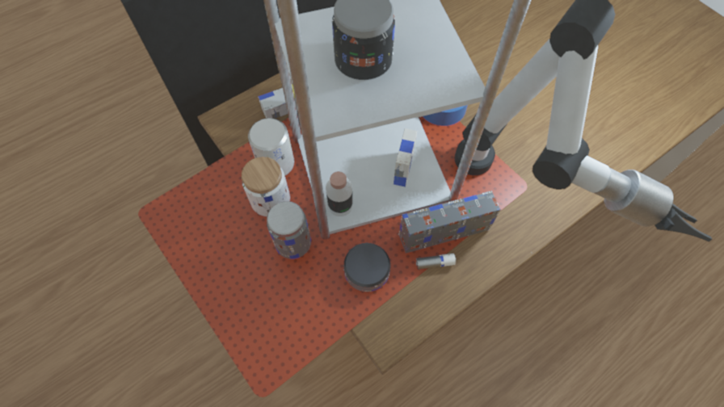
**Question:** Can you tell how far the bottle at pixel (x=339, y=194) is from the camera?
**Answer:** 89.0 centimeters

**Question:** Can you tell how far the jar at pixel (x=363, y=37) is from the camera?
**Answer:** 63.8 centimeters

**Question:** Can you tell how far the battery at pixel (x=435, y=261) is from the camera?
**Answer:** 90.7 centimeters

